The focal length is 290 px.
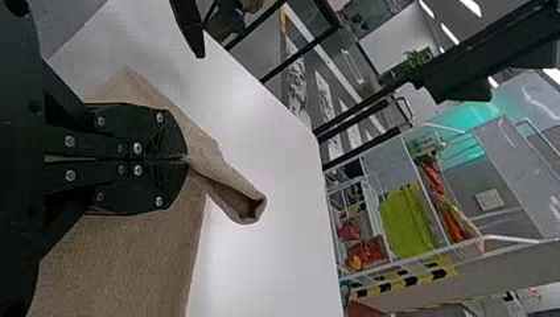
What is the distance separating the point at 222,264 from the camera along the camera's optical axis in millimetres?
386

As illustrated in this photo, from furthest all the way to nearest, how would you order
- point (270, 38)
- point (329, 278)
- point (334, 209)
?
point (270, 38) > point (334, 209) > point (329, 278)

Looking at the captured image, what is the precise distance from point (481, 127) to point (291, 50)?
9.827ft

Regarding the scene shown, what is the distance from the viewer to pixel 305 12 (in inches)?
225.12

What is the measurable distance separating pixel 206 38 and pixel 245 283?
1.652ft

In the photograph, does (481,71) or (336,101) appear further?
(336,101)

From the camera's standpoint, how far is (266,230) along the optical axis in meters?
0.492

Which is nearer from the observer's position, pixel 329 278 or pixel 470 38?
pixel 329 278

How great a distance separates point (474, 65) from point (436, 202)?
929 mm

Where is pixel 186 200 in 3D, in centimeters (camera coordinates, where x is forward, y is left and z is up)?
(36.8, 12.5, -5.5)

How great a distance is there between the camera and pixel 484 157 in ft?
6.745

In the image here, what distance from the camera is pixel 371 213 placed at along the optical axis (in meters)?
2.021

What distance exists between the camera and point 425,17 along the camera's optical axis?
8785 mm

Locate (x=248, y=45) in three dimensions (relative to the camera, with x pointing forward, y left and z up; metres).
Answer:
(3.036, 0.375, 1.186)

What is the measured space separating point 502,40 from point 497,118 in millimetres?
454

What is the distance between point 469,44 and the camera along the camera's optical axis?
1728mm

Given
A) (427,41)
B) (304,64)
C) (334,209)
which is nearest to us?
(334,209)

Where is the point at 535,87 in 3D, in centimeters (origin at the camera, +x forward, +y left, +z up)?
(218.3, -193.0, 53.4)

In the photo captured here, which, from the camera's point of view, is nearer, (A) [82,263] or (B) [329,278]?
(A) [82,263]

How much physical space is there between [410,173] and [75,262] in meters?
1.867

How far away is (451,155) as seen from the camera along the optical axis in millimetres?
2127

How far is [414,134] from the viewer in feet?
6.057

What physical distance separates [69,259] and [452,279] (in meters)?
2.365
